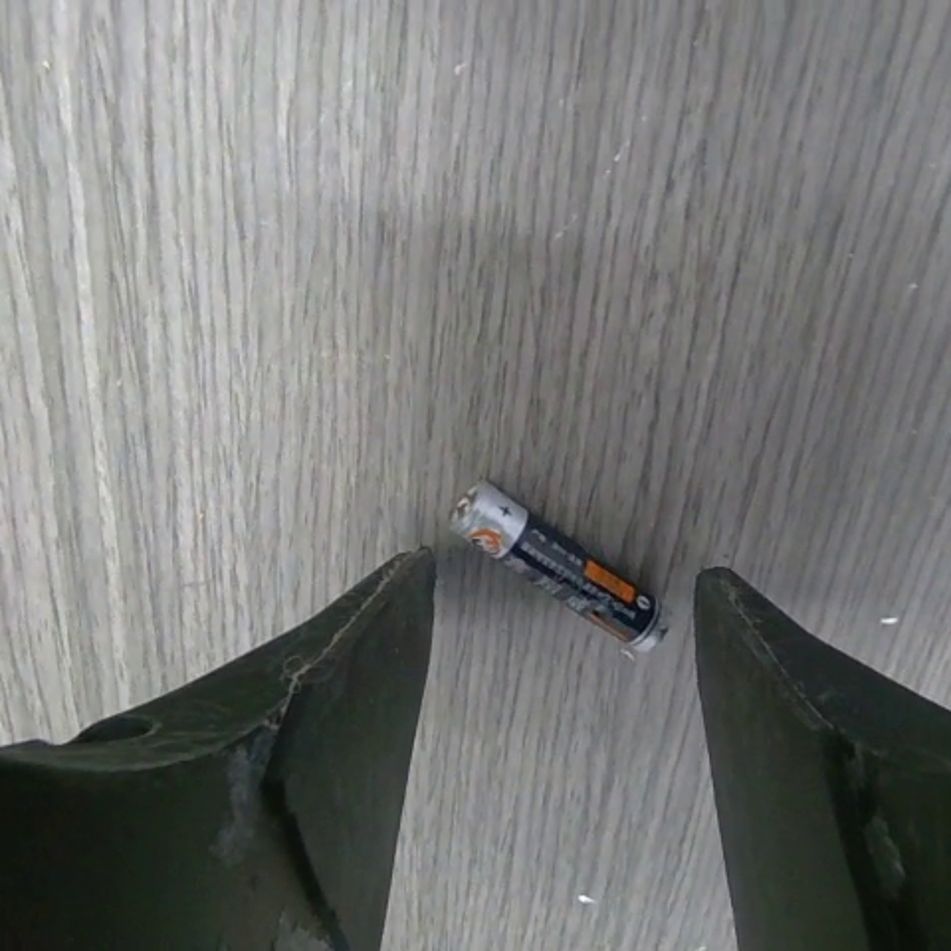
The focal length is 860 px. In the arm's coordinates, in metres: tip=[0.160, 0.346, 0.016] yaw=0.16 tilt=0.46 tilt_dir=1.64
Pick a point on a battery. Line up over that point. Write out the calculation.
Battery: pixel (494, 520)
Going straight down, the gripper lands at: (559, 575)
Gap right in the image: about -0.012 m
Gap up in the image: about 0.010 m
Image right, in the arm's axes = (cos(yaw), sin(yaw)) = (cos(0.16), sin(0.16)) = (0.987, 0.159)
Image up, in the arm's axes = (-sin(yaw), cos(yaw)) = (-0.159, 0.987)
Move = gap right * image right + gap up * image up = -0.012 * (0.987, 0.159) + 0.010 * (-0.159, 0.987) = (-0.013, 0.008) m
New position = tip + move = (0.160, 0.346) + (-0.013, 0.008) = (0.147, 0.354) m
Distance to move = sqrt((-0.013)^2 + 0.008^2) = 0.015 m
Lined up already (within 0.02 m)? 0.015 < 0.02, so yes
